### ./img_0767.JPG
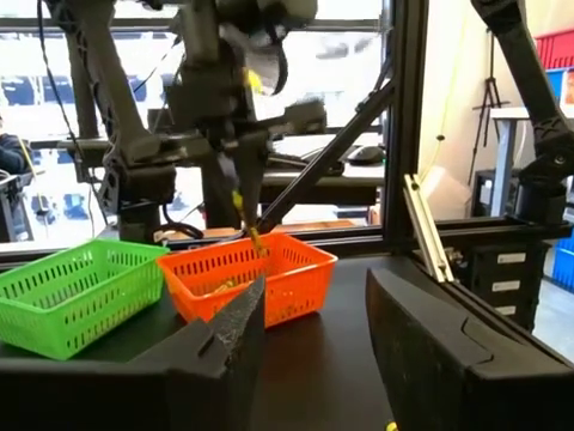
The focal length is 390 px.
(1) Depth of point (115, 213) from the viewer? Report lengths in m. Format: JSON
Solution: {"result_m": 0.49}
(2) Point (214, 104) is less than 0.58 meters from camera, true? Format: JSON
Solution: {"result": true}
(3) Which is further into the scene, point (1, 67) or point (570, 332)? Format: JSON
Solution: {"result": "point (1, 67)"}
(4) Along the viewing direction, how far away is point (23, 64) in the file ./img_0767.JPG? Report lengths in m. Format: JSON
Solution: {"result_m": 2.69}
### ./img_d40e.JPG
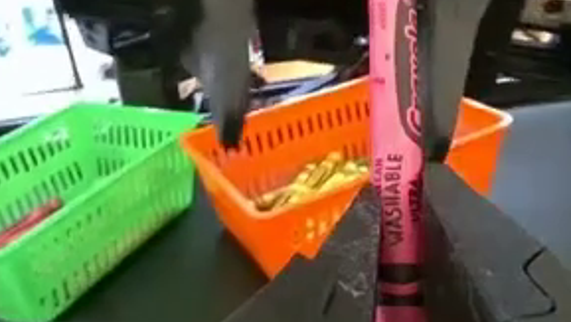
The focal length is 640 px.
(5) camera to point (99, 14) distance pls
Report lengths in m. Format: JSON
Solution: {"result_m": 0.21}
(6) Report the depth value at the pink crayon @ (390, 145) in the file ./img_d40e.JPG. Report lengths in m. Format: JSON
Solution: {"result_m": 0.11}
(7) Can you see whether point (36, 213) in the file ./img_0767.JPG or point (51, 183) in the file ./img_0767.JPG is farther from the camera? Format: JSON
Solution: {"result": "point (51, 183) in the file ./img_0767.JPG"}
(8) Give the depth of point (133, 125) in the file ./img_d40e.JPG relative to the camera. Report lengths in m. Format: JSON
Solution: {"result_m": 0.42}
